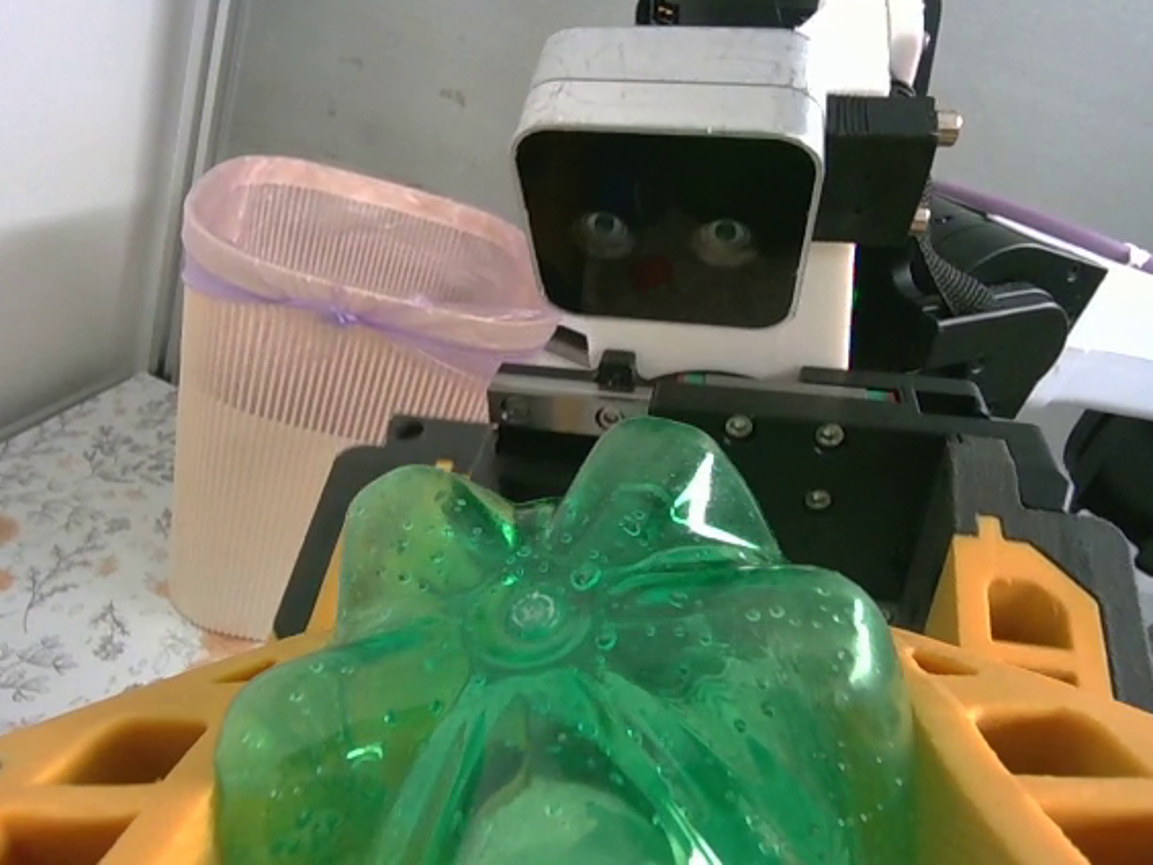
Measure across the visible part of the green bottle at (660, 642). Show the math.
Actual span: about 4.4 cm
Edge pixels: (334, 642), (892, 642)
Span in pixels = 892 - 334 = 558 px
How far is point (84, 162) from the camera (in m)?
0.732
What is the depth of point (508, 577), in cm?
6.7
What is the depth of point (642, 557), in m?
0.068
